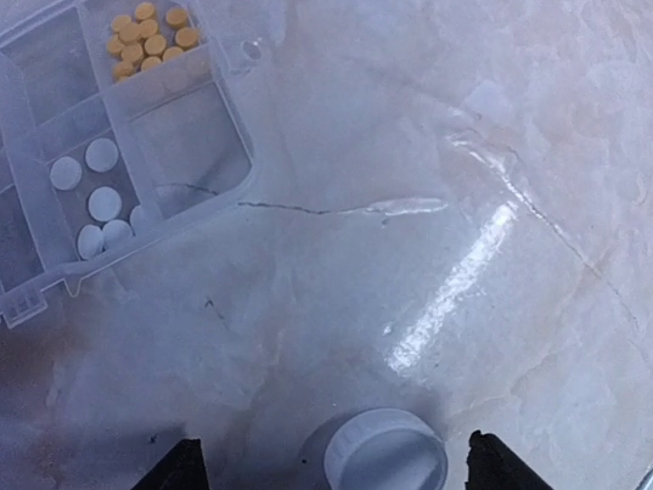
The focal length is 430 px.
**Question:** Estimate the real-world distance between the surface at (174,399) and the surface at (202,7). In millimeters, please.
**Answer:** 102 millimeters

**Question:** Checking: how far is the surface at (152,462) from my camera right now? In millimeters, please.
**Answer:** 95 millimeters

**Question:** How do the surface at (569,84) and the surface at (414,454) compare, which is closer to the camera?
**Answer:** the surface at (414,454)

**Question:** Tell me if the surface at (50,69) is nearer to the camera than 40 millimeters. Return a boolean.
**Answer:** false

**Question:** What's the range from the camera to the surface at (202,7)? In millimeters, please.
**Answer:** 101 millimeters

